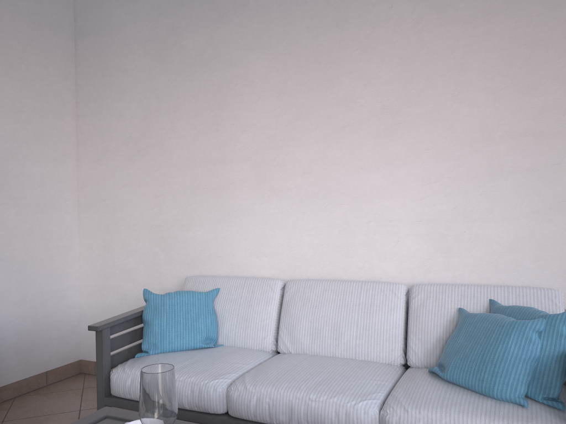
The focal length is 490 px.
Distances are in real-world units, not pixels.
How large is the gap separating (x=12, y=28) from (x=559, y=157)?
3.29 metres

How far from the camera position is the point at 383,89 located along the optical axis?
8.63 ft

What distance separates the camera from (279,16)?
114 inches

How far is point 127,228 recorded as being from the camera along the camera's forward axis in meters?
3.39

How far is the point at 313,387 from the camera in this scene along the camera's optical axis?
200 cm

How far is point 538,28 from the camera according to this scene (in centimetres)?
232

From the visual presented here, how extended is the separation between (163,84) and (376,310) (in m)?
2.02

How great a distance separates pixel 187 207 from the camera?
3.18 meters

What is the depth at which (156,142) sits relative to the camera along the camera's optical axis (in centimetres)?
328

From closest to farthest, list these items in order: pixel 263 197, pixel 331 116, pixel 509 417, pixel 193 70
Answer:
pixel 509 417 → pixel 331 116 → pixel 263 197 → pixel 193 70

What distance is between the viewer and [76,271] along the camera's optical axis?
11.7ft

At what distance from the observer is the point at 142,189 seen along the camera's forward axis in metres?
3.34

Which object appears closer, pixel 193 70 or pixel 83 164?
pixel 193 70

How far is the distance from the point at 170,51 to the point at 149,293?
161 cm

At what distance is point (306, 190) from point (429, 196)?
2.25 feet

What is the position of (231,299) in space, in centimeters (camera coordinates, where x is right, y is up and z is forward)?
(-29, -49, 275)

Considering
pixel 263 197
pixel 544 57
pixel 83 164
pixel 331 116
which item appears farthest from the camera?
pixel 83 164

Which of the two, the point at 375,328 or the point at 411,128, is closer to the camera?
the point at 375,328

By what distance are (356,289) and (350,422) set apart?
753 mm

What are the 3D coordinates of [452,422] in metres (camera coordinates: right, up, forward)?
(0.59, -0.74, 1.71)

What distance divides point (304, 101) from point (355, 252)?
91 cm

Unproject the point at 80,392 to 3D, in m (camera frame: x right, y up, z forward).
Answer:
(-1.31, -1.17, 3.18)

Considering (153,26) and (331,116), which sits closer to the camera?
(331,116)
